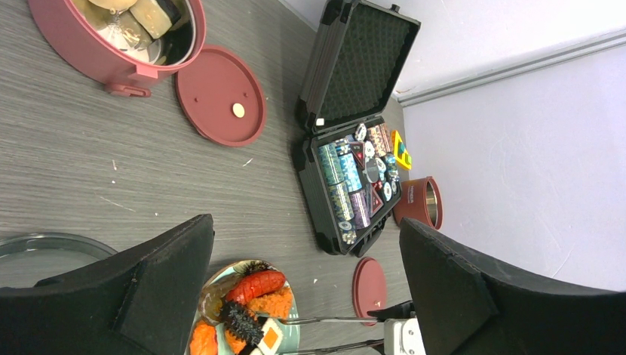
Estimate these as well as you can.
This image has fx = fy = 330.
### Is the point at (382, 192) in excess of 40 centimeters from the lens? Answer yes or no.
Yes.

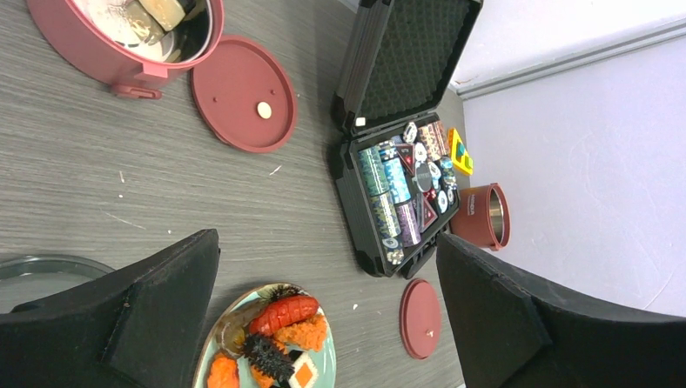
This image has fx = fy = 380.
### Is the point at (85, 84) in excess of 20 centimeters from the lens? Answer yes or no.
Yes.

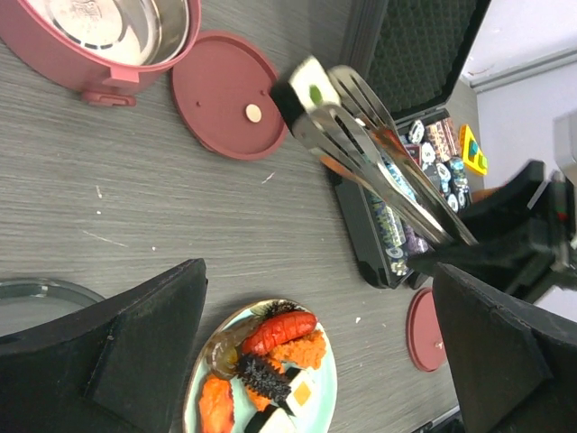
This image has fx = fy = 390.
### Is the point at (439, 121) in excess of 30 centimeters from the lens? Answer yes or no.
Yes.

